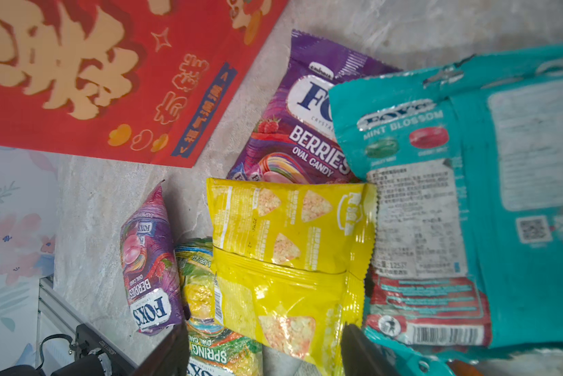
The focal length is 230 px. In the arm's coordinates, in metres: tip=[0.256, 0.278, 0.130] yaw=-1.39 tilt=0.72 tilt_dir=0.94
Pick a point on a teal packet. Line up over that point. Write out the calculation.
Teal packet: at (478, 140)
Where the gripper would land: (313, 292)
Error right in the image ≈ 0.084 m
Error up in the image ≈ 0.082 m
Image right, in the arm's axes = (cos(yaw), sin(yaw)) = (cos(-1.39), sin(-1.39)) = (0.180, -0.984)
Image up, in the arm's axes = (-sin(yaw), cos(yaw)) = (0.984, 0.180)
Move = error right * image right + error up * image up = 0.084 * (0.180, -0.984) + 0.082 * (0.984, 0.180) = (0.096, -0.068) m
Target = tip + move = (0.256, 0.278) + (0.096, -0.068) = (0.352, 0.210) m
Distance to move = sqrt(0.096^2 + (-0.068)^2) = 0.118 m
Lined up already (within 0.02 m)? 0.118 >= 0.02, so no
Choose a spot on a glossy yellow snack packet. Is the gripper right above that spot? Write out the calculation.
Glossy yellow snack packet: at (293, 234)
Where the gripper would land: (313, 292)
Error right in the image ≈ -0.013 m
Error up in the image ≈ 0.034 m
Image right, in the arm's axes = (cos(yaw), sin(yaw)) = (cos(-1.39), sin(-1.39)) = (0.180, -0.984)
Image up, in the arm's axes = (-sin(yaw), cos(yaw)) = (0.984, 0.180)
Move = error right * image right + error up * image up = -0.013 * (0.180, -0.984) + 0.034 * (0.984, 0.180) = (0.031, 0.019) m
Target = tip + move = (0.256, 0.278) + (0.031, 0.019) = (0.287, 0.297) m
Distance to move = sqrt(0.031^2 + 0.019^2) = 0.036 m
Lined up (within 0.02 m)? 0.036 >= 0.02, so no
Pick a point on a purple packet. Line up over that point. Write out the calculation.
Purple packet: at (150, 268)
Where the gripper would land: (313, 292)
Error right in the image ≈ -0.194 m
Error up in the image ≈ -0.010 m, ignoring height (the point only appears above the landing spot because of the viewpoint)
Image right, in the arm's axes = (cos(yaw), sin(yaw)) = (cos(-1.39), sin(-1.39)) = (0.180, -0.984)
Image up, in the arm's axes = (-sin(yaw), cos(yaw)) = (0.984, 0.180)
Move = error right * image right + error up * image up = -0.194 * (0.180, -0.984) + (-0.010) * (0.984, 0.180) = (-0.045, 0.189) m
Target = tip + move = (0.256, 0.278) + (-0.045, 0.189) = (0.211, 0.467) m
Distance to move = sqrt((-0.045)^2 + 0.189^2) = 0.194 m
Lined up already (within 0.02 m)? 0.194 >= 0.02, so no
